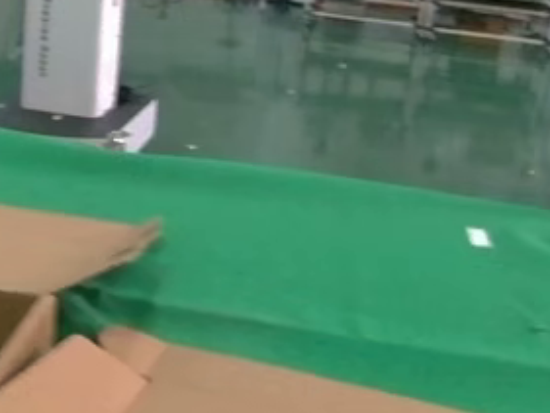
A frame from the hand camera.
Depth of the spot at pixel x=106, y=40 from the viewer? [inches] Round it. 100in
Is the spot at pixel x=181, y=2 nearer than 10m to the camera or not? yes
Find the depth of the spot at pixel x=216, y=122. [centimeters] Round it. 354cm
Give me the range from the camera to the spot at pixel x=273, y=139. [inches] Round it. 135in
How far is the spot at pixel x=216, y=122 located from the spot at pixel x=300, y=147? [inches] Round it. 17in
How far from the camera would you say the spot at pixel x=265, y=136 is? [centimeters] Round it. 345cm
